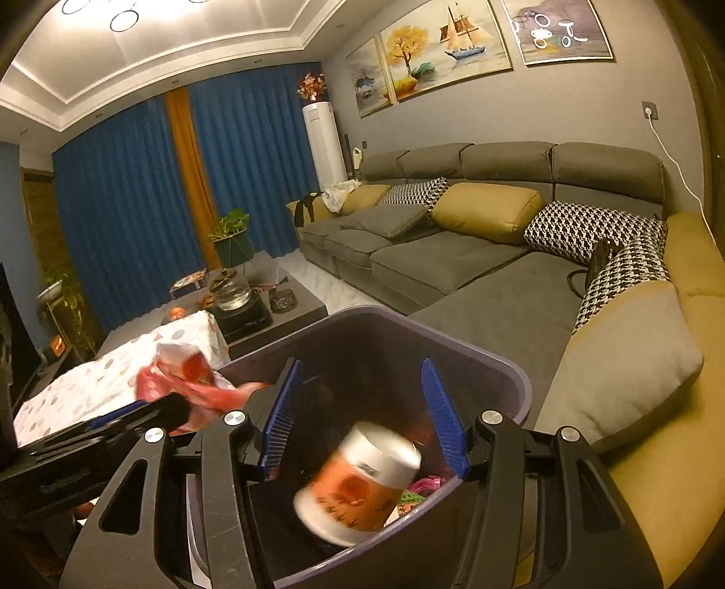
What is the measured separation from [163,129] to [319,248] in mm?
2430

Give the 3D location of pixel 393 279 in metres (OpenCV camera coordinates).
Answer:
(0.157, -0.084, 1.355)

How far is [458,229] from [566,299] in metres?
0.877

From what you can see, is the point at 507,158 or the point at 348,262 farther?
the point at 348,262

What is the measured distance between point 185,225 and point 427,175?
2.601m

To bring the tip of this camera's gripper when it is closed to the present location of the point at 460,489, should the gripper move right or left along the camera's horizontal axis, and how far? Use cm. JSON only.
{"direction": "right", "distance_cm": 4.9}

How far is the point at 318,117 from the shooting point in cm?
270.4

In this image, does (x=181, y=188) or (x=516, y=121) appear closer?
(x=516, y=121)

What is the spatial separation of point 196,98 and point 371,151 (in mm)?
2213

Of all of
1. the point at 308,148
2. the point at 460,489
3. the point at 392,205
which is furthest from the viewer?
the point at 308,148

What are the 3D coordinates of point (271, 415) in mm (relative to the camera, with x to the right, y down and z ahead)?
(-28, 38, 80)

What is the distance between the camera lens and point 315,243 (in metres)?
2.270

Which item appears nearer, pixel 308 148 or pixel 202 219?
pixel 202 219

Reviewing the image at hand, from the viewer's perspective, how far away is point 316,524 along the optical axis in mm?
145

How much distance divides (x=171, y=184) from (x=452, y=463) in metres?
3.454

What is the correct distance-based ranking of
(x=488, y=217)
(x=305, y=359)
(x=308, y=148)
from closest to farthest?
(x=305, y=359) → (x=488, y=217) → (x=308, y=148)

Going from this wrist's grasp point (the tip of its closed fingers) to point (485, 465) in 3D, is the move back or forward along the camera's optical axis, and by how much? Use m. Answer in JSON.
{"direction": "back", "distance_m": 0.071}

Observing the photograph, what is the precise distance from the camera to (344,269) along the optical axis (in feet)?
6.531

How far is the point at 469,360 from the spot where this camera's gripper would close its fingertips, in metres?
0.107

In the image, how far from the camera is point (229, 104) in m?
2.448

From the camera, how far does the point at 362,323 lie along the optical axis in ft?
1.035

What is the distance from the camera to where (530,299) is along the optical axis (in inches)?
30.15

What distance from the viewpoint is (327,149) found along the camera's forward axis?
288.4 centimetres

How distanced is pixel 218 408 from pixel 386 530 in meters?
0.123

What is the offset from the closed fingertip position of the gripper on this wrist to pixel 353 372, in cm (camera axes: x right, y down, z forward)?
(-1.0, 5.4, 19.7)

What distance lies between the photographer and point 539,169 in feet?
3.795

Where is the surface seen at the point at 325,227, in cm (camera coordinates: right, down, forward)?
(-29.3, -57.4, 226.2)
